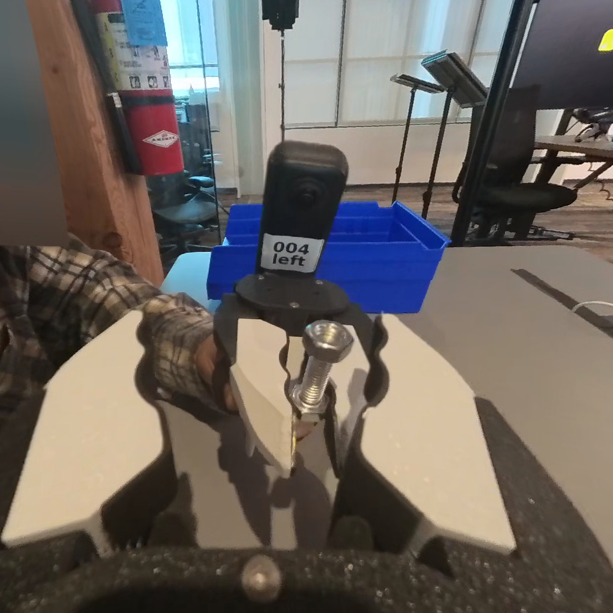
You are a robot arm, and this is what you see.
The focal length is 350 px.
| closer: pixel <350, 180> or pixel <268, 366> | Pixel <268, 366> |
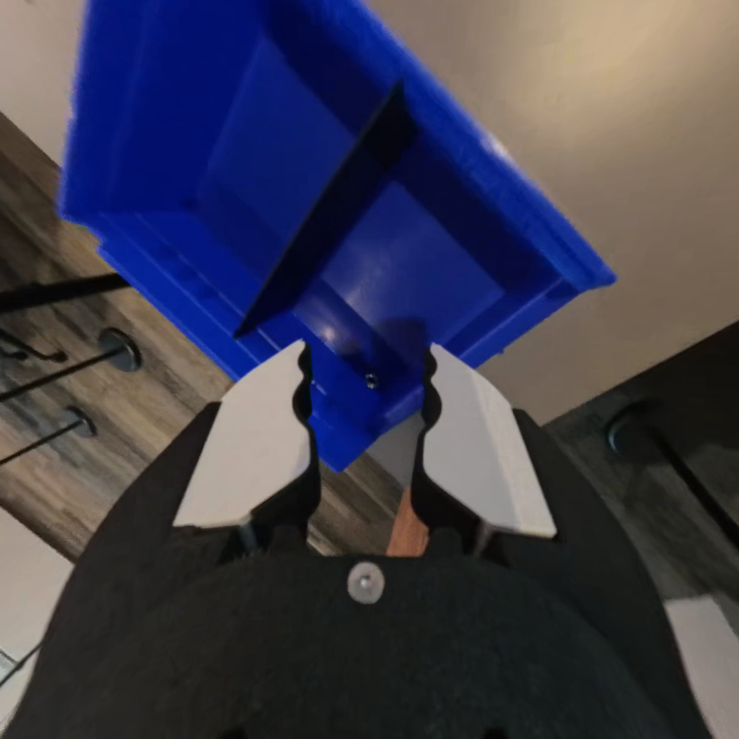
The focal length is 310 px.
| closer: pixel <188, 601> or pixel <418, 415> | Pixel <188, 601> |
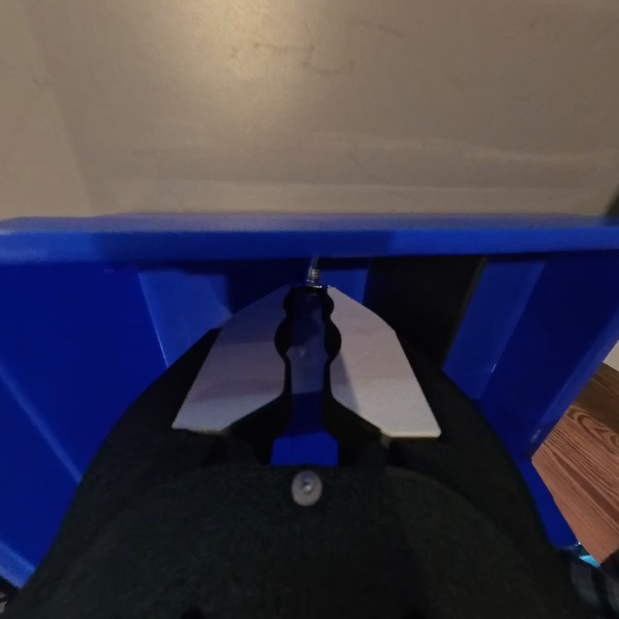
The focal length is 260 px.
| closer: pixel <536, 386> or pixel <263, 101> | Pixel <263, 101> |
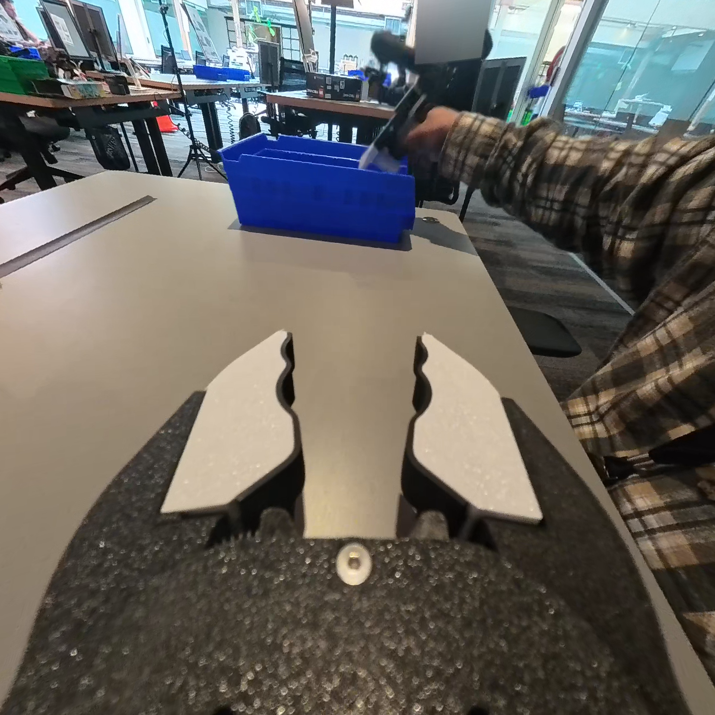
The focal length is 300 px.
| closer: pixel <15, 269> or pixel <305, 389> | Pixel <305, 389> |
